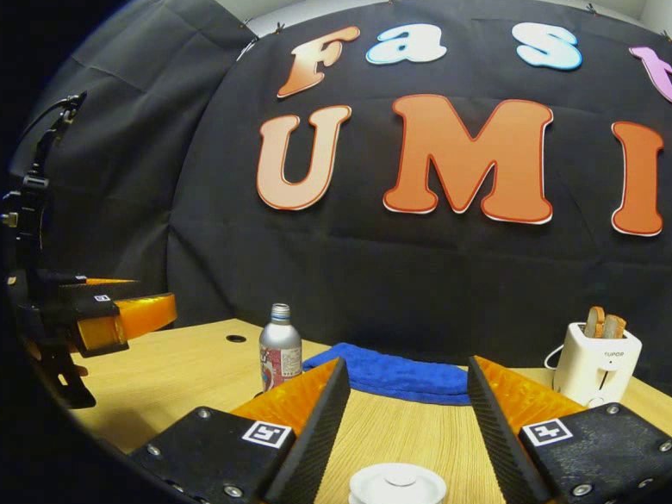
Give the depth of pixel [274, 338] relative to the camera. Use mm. 349 millimeters
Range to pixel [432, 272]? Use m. 0.566 meters
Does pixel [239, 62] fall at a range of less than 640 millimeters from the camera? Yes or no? No
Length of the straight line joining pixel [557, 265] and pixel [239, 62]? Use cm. 138.7 centimeters
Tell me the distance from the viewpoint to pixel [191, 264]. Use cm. 77.2 centimeters
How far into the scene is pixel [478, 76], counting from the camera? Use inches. 18.6 inches
